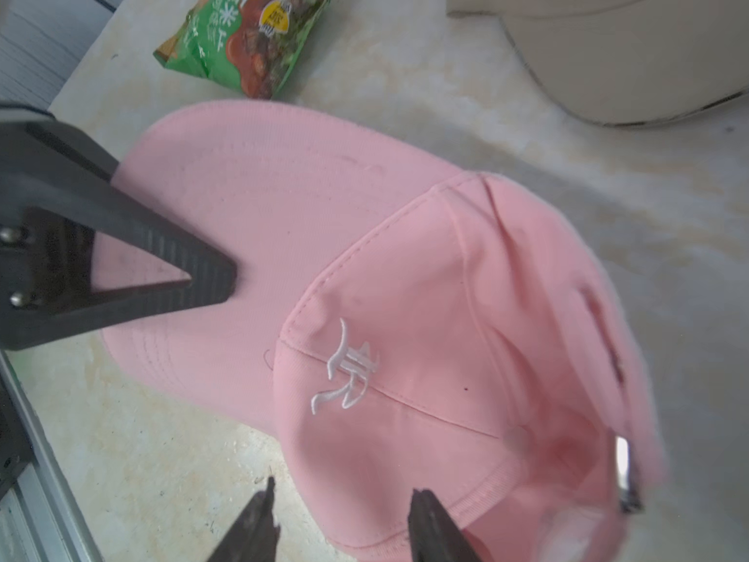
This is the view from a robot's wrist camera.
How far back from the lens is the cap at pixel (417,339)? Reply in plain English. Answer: The distance between the lens and the cap at pixel (417,339) is 163 mm.
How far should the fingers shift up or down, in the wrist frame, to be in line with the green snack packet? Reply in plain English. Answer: In the gripper's frame, the green snack packet's up/down displacement from the approach line is 151 mm up.
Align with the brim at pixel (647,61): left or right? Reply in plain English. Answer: In the photo, the brim at pixel (647,61) is found to the right of the gripper.
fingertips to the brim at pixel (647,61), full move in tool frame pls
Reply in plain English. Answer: The TCP reaches the brim at pixel (647,61) after a tool-frame translation of 167 mm right, 122 mm up and 159 mm forward.
